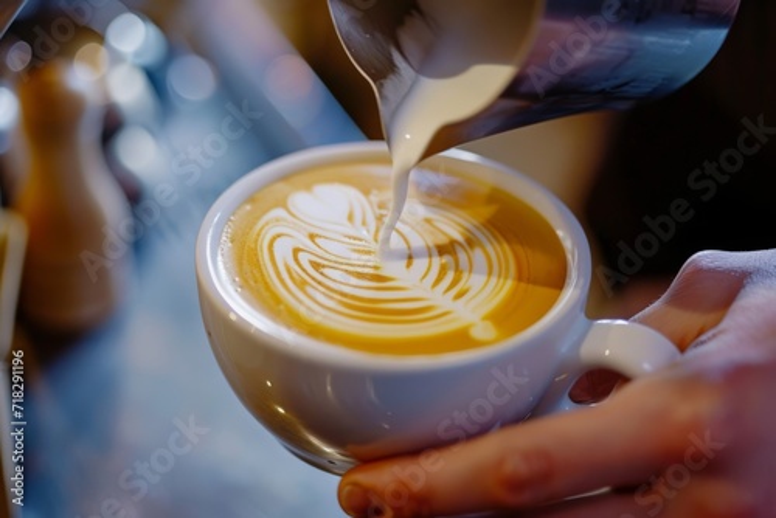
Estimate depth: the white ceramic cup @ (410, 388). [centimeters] 33.9 centimeters
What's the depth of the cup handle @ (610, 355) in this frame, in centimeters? 36.1 centimeters
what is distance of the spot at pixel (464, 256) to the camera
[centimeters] 40.5 centimeters
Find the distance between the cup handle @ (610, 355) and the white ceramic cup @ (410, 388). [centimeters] 5.9 centimeters
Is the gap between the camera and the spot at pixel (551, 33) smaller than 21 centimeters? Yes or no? no
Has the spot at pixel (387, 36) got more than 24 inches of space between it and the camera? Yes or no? no
